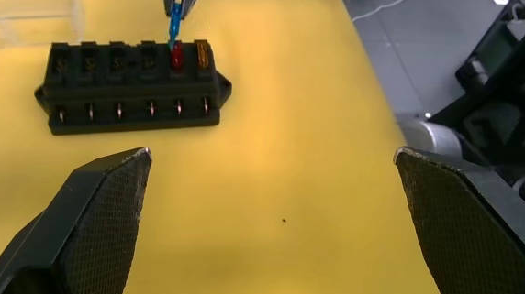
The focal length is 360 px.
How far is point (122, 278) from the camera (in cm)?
7.9
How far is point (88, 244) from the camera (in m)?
0.064
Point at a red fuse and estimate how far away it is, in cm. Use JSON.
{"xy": [177, 60], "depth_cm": 19.2}
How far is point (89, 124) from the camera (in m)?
0.191
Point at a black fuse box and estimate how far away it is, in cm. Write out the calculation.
Location: (116, 86)
Edges: (131, 45), (134, 129)
Span in the image = sqrt((134 - 131)^2 + (129 - 45)^2) = 84 px
True span: about 4.6 cm
Depth = focal length * true span / span in the image = 360 * 4.6 / 84 = 19.7 cm
